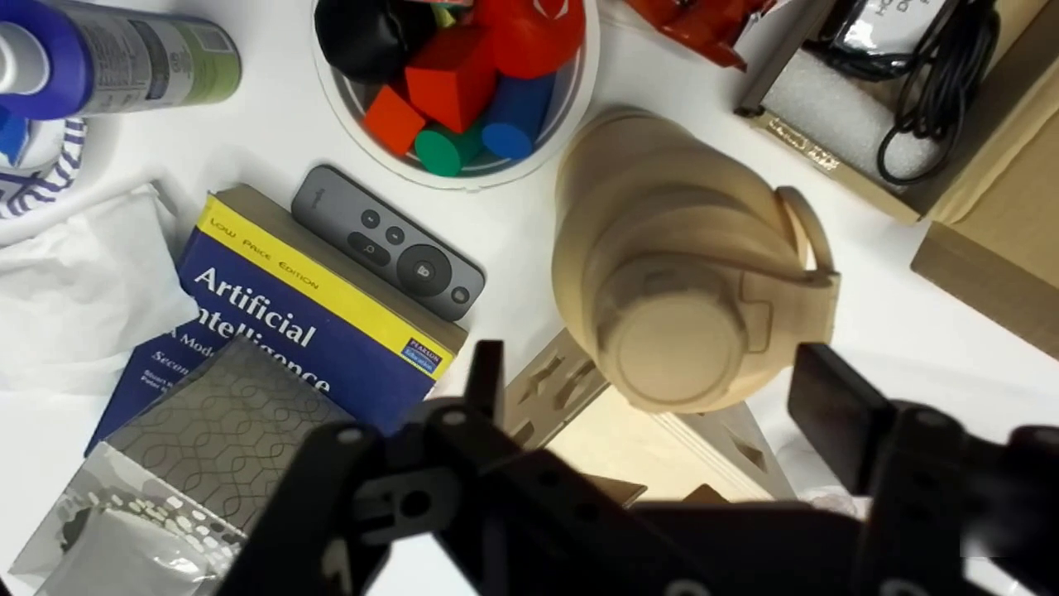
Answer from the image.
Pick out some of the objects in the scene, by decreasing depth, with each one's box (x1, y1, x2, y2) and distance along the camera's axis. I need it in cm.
1. white tissue: [0, 185, 198, 394]; 42.2 cm
2. gray remote control: [291, 166, 486, 321]; 41.4 cm
3. blue book: [89, 186, 467, 450]; 39.6 cm
4. black cable: [803, 41, 915, 82]; 34.8 cm
5. open cardboard box: [737, 0, 1059, 358]; 34.3 cm
6. red block: [363, 85, 427, 156]; 33.8 cm
7. white plastic bowl: [313, 0, 600, 190]; 33.5 cm
8. black cable: [877, 0, 1000, 186]; 32.8 cm
9. patterned gray box: [12, 339, 352, 584]; 31.7 cm
10. red block: [405, 26, 497, 134]; 30.2 cm
11. beige water bottle: [553, 110, 839, 413]; 16.2 cm

